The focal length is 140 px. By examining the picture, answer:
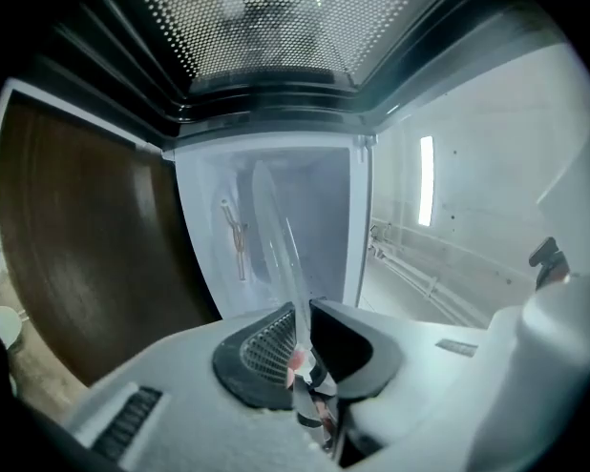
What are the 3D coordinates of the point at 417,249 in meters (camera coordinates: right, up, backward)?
(2.509, -0.283, -2.425)

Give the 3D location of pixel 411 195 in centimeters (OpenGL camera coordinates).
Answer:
(238.0, 81.3, -240.4)

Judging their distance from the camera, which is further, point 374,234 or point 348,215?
point 374,234

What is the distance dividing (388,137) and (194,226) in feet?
13.555

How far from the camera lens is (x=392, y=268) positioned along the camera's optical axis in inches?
95.78

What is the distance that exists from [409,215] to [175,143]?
138.05 inches

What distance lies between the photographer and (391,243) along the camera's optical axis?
10.184ft

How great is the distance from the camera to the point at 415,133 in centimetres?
194.8

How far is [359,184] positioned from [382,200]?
3860mm

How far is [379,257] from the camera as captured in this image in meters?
2.839

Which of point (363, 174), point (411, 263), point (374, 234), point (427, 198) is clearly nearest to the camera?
point (363, 174)

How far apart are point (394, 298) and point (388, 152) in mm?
3241

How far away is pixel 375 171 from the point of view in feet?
10.948

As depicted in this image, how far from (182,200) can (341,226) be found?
0.695ft

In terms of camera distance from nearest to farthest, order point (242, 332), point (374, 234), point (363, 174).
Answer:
point (242, 332)
point (363, 174)
point (374, 234)

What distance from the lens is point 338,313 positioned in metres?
0.079

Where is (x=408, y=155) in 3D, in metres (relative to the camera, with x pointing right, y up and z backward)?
(2.334, 1.657, -2.286)

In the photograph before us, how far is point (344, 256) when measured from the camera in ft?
0.665

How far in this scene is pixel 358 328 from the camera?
2.40 inches

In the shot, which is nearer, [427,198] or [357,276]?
[357,276]

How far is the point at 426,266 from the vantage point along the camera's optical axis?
2.049 metres

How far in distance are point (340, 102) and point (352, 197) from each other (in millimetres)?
107
